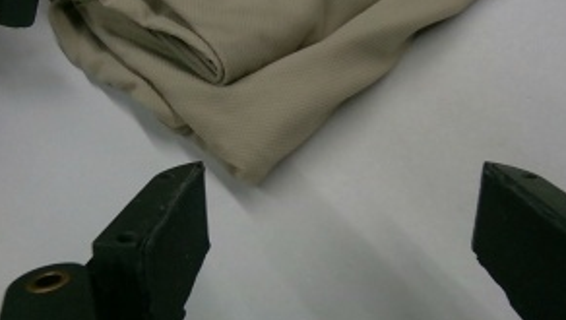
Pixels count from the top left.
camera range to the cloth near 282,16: 157 millimeters
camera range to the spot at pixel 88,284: 64 millimeters
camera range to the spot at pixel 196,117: 147 millimeters
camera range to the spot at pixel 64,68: 200 millimeters
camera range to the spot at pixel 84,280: 64 millimeters
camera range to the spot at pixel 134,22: 158 millimeters
